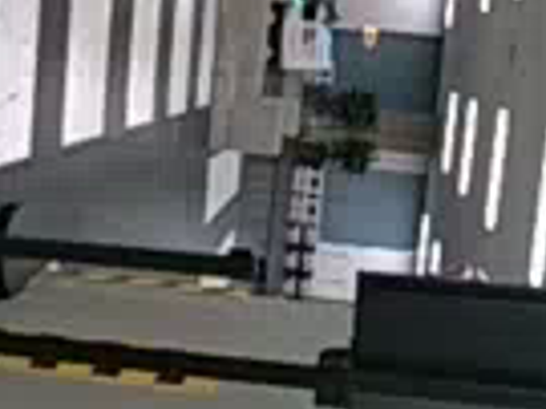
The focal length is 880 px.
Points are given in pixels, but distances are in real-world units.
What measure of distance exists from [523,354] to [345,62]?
11201mm

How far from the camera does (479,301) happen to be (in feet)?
6.040

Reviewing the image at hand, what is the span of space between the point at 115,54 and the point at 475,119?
670.8cm

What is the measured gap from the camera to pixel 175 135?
568.2 centimetres

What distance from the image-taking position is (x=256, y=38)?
25.028 feet

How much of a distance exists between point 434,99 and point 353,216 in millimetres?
2074

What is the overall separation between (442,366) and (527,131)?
6.137 metres

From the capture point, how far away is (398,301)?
6.068ft

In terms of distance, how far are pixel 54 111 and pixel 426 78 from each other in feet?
32.350

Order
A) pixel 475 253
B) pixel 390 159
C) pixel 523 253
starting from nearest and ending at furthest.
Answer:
pixel 523 253 → pixel 475 253 → pixel 390 159

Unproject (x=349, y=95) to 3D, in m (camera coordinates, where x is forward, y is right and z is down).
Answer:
(12.634, 1.129, -1.598)

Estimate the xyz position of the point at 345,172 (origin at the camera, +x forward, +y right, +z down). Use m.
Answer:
(12.762, 1.076, -0.486)

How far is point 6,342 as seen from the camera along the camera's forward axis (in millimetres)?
1827

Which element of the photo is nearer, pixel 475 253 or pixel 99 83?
pixel 99 83

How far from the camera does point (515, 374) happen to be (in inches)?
70.61

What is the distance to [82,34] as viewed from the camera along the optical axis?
11.706ft

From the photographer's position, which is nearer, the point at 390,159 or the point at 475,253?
the point at 475,253

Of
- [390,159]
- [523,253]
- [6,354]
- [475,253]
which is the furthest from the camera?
[390,159]

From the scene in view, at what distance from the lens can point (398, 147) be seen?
499.27 inches

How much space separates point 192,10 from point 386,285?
414.7 centimetres

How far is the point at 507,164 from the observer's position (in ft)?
26.215

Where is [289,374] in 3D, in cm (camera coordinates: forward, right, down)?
(178.3, 3.5, 34.0)
